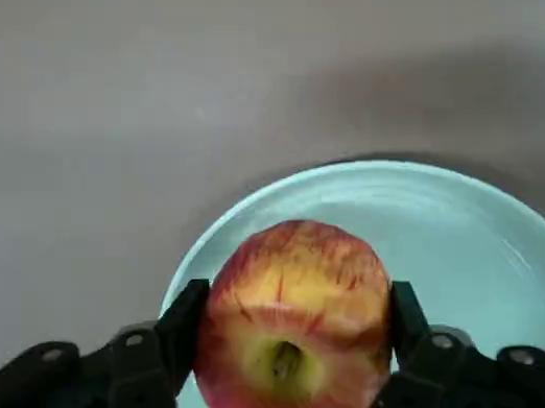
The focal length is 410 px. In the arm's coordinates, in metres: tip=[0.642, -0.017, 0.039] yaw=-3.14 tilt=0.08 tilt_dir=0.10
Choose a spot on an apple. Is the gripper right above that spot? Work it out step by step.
Apple: pixel (293, 315)
Spot straight below the gripper: (301, 294)
Error right in the image ≈ 0.004 m
Error up in the image ≈ 0.013 m (measured in the arm's xy plane; from this camera angle, the point appears below the landing spot)
Image right, in the arm's axes = (cos(yaw), sin(yaw)) = (cos(-3.14), sin(-3.14)) = (-1.000, -0.002)
Image up, in the arm's axes = (-sin(yaw), cos(yaw)) = (0.002, -1.000)
Move = error right × image right + error up × image up = 0.004 × (-1.000, -0.002) + 0.013 × (0.002, -1.000) = (-0.004, -0.013) m
Goal = tip + move = (0.642, -0.017) + (-0.004, -0.013) = (0.638, -0.030) m
Length of the move = √((-0.004)² + (-0.013)²) = 0.014 m
Lined up (within 0.02 m)? 0.014 < 0.02, so yes
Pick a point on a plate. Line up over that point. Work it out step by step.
Plate: pixel (488, 261)
Spot straight below the gripper: (301, 294)
Error right in the image ≈ 0.078 m
Error up in the image ≈ 0.005 m
Image right, in the arm's axes = (cos(yaw), sin(yaw)) = (cos(-3.14), sin(-3.14)) = (-1.000, -0.002)
Image up, in the arm's axes = (-sin(yaw), cos(yaw)) = (0.002, -1.000)
Move = error right × image right + error up × image up = 0.078 × (-1.000, -0.002) + 0.005 × (0.002, -1.000) = (-0.078, -0.005) m
Goal = tip + move = (0.642, -0.017) + (-0.078, -0.005) = (0.564, -0.022) m
Length of the move = √((-0.078)² + (-0.005)²) = 0.078 m
Lined up already (within 0.02 m)? 0.078 ≥ 0.02, so no
